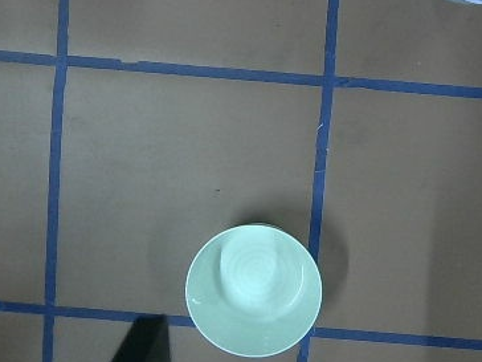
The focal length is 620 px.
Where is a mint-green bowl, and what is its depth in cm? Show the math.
Position in the image: (253, 289)
Endpoints: (207, 244), (301, 338)
Size in the image = √((301 - 207)² + (338 - 244)²) = 133 px
Real size ≈ 11.6 cm
Depth = focal length · real size / size in the image = 620 · 11.6 / 133 = 54.1 cm
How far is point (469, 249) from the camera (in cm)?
57.4
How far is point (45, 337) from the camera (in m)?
0.587
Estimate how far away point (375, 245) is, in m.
0.575
